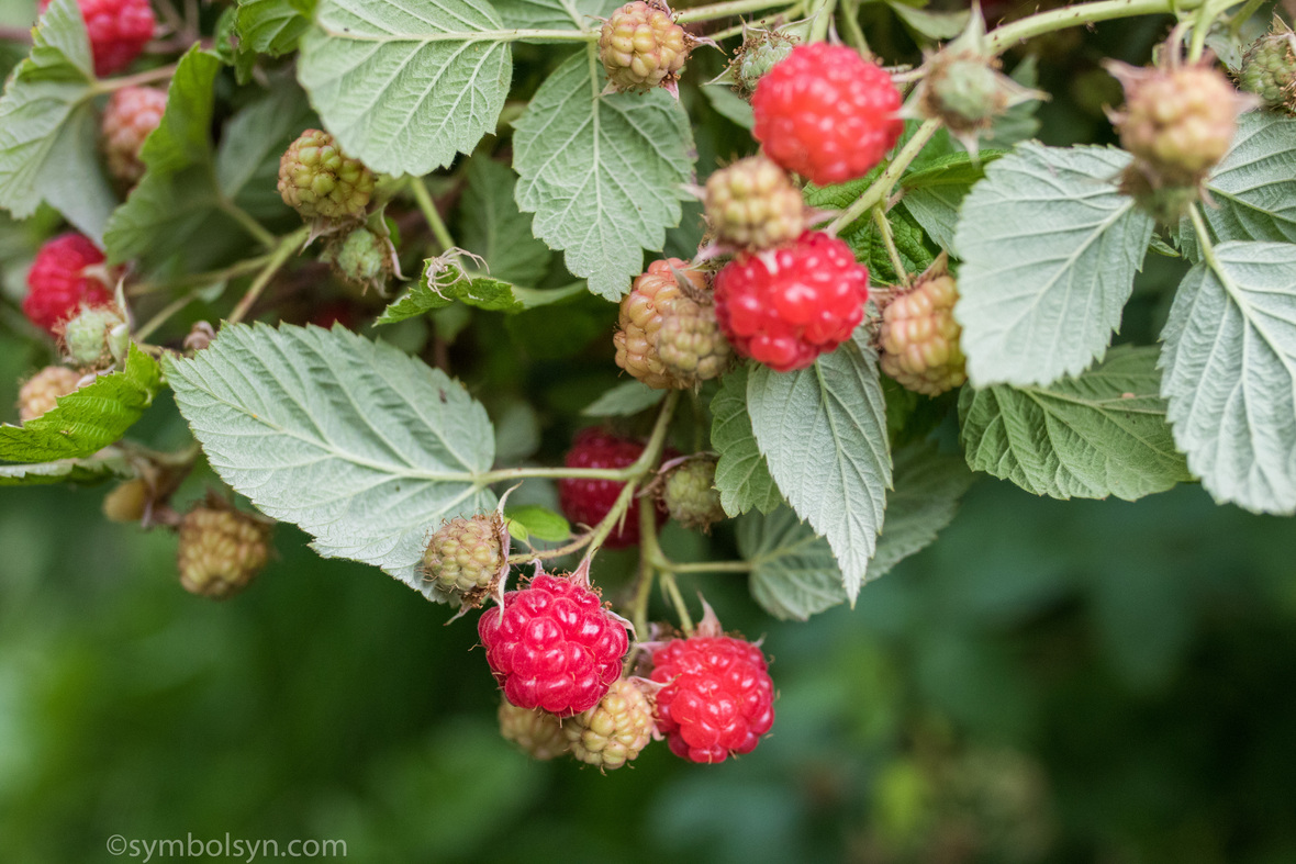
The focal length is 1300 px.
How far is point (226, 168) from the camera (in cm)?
21.7
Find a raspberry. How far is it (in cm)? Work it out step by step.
Position in the image: (792, 301)
Edges: (721, 326), (868, 272)
Size in the image = √((868 - 721)² + (326 - 272)²) = 157 px
True size ≈ 1.8 cm
Depth = focal length · true size / size in the image = 1300 · 1.8 / 157 = 14.9 cm
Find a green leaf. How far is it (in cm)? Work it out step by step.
Position in the image: (339, 438)
Edges: (168, 360), (490, 508)
Size in the image = √((490 - 168)² + (508 - 360)²) = 354 px
True size ≈ 4.9 cm
Depth = focal length · true size / size in the image = 1300 · 4.9 / 354 = 18.0 cm
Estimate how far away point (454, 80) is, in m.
0.173
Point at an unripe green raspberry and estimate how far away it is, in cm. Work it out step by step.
Position in the image: (650, 321)
Edges: (639, 379), (668, 258)
Size in the image = √((668 - 639)² + (379 - 258)²) = 124 px
True size ≈ 1.6 cm
Depth = focal length · true size / size in the image = 1300 · 1.6 / 124 = 16.8 cm
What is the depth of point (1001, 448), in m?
0.174
